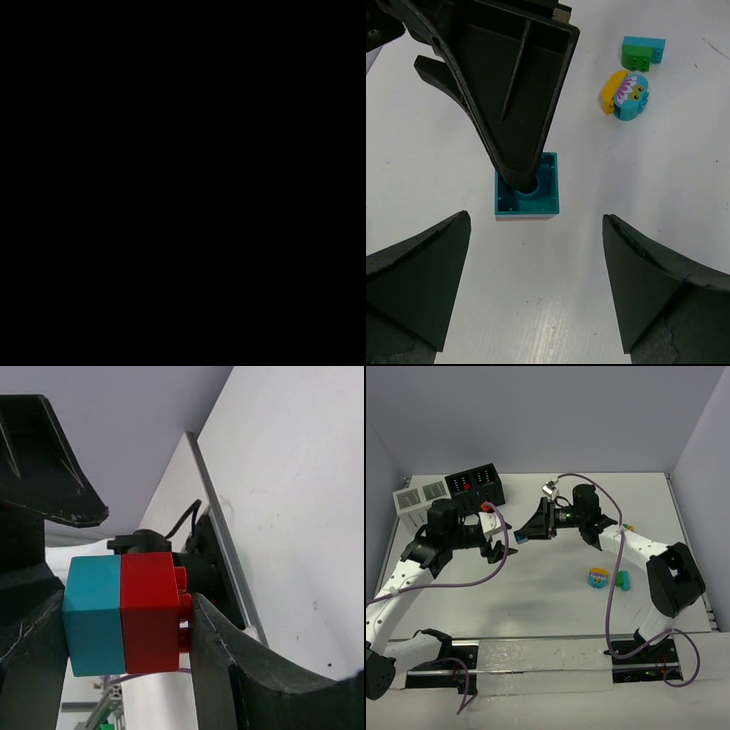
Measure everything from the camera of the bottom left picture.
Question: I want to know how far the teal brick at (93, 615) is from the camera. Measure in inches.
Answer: About 5.0 inches from the camera.

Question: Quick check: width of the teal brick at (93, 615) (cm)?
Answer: I'd say 1.9 centimeters.

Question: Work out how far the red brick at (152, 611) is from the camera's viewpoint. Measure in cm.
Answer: About 12.7 centimeters from the camera.

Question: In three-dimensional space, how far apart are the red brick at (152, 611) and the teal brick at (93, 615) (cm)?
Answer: Straight line: 1.9 centimeters.

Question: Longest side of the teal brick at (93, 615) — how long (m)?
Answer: Maybe 0.042 meters.

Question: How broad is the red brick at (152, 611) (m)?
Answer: Maybe 0.018 meters.

